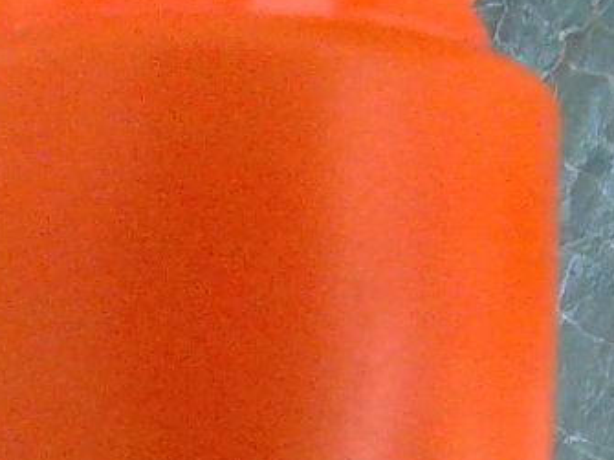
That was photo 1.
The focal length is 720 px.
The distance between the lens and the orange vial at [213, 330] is 4.5 centimeters.
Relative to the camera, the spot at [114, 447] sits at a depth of 4.4 centimeters.
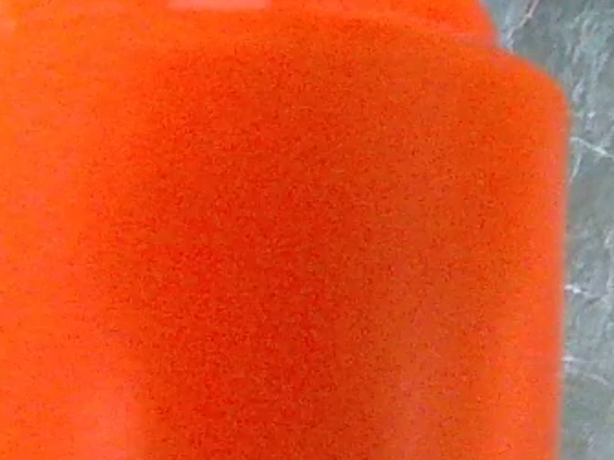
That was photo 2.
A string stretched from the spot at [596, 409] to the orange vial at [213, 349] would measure 9.4 centimeters.
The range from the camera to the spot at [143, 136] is 4.3 centimeters.
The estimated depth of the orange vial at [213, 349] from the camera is 4.2 centimeters.
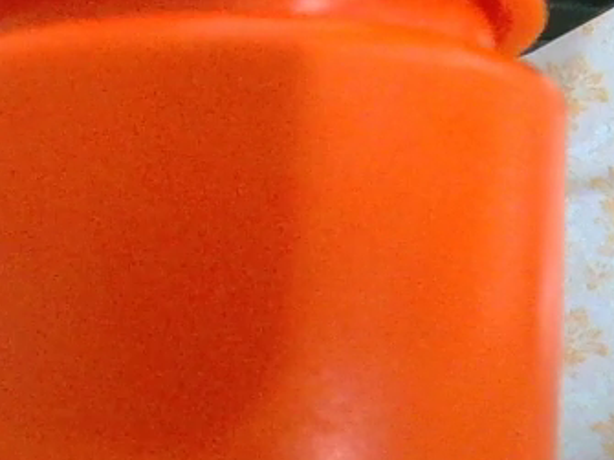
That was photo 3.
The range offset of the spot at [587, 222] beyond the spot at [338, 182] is 55.2 centimeters.
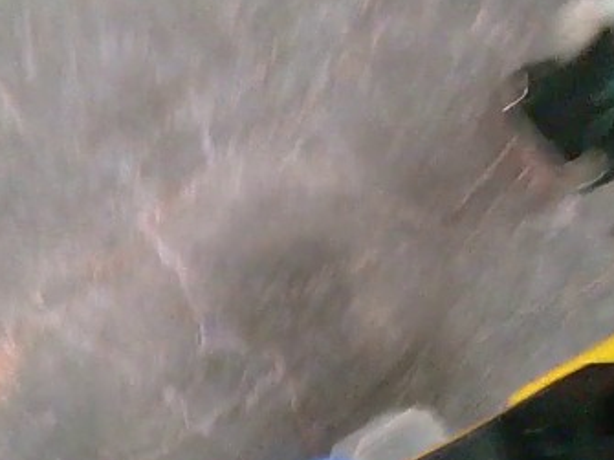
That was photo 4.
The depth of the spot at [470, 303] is 25.0 centimeters.
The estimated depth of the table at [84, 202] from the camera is 21.4 centimeters.
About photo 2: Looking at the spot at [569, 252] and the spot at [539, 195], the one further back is the spot at [569, 252].
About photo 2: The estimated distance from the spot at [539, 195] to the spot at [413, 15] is 1.6 centimeters.
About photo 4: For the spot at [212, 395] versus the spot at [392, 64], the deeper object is the spot at [392, 64].
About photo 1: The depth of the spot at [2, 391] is 4.5 centimeters.
